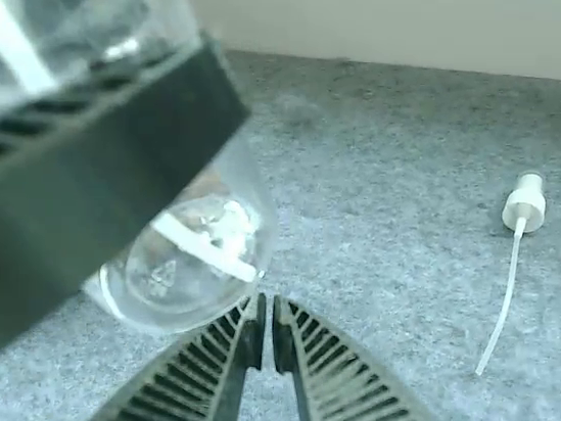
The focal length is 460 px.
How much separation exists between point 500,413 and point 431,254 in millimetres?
98

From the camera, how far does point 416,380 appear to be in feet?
0.723

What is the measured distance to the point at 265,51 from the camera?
21.40 inches

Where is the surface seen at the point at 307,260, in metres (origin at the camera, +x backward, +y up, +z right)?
(-0.291, -0.031, 0.017)

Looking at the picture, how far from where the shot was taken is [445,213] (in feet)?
0.987

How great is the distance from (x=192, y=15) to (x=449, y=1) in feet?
1.003

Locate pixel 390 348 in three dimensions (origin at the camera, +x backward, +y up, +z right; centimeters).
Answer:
(-23.5, -7.2, 5.7)

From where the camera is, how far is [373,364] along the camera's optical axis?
9.8 centimetres

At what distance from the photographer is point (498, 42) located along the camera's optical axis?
40.6cm

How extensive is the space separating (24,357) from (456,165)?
0.308 meters

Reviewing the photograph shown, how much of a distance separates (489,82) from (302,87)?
175 millimetres

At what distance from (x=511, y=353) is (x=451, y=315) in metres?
0.034

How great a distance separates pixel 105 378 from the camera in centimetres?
25.3

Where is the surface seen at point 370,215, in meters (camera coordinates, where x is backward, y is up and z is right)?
(-0.311, -0.003, 0.061)

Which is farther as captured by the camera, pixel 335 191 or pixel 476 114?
pixel 476 114

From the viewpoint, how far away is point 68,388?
0.826 feet

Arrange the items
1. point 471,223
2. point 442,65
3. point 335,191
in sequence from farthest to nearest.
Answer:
point 442,65
point 335,191
point 471,223

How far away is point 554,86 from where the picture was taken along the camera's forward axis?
1.265 feet

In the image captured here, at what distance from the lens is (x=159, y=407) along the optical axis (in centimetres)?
8.7

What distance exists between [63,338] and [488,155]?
310 millimetres

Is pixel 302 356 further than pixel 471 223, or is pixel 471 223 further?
pixel 471 223

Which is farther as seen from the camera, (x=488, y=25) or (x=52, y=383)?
(x=488, y=25)

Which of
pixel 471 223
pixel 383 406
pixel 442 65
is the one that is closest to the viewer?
pixel 383 406
